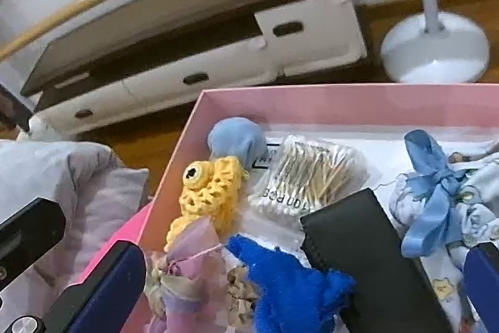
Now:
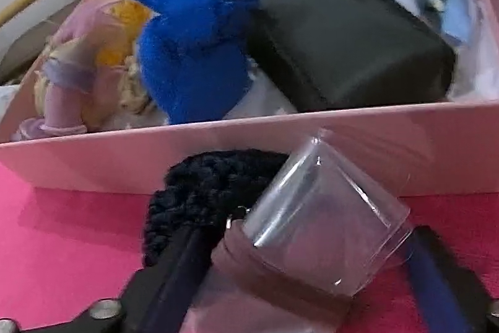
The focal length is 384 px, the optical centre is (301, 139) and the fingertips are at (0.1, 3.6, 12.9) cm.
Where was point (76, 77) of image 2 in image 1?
[191, 306]
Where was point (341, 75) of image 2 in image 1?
out of view
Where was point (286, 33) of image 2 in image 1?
[365, 326]
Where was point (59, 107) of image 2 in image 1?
[178, 326]
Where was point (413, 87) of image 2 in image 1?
out of view
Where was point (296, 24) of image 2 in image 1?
[373, 319]
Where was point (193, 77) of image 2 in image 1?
out of view
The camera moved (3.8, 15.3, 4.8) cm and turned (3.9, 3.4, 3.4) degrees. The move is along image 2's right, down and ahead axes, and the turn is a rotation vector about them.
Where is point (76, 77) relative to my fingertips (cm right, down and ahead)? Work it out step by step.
Match in image 1: (191, 306)
Lens distortion: too large to triangulate
Depth by eye: about 15.7 cm
Right of the camera: about -10.6 cm
Down from the camera: about -2.9 cm
From the fingertips = (right, down, depth) - fingertips = (-10.6, -2.9, 15.7) - (0.1, 3.6, 12.9) = (-10.7, -6.5, 2.8) cm
If I closed now, would that point be between the fingertips? no
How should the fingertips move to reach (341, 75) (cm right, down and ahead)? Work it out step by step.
Match in image 1: out of view, so can't triangulate
Depth by eye: about 11.8 cm
Right of the camera = (x - centre x) * depth / focal length = (341 - 301) * 11.8 / 384 = 1.2 cm
Down from the camera = (y - centre y) * depth / focal length = (75 - 139) * 11.8 / 384 = -2.0 cm
From the fingertips = (right, down, depth) - fingertips = (1.2, -2.0, 11.8) - (0.1, 3.6, 12.9) = (1.1, -5.6, -1.1) cm
If I closed now, would that point be between the fingertips? no
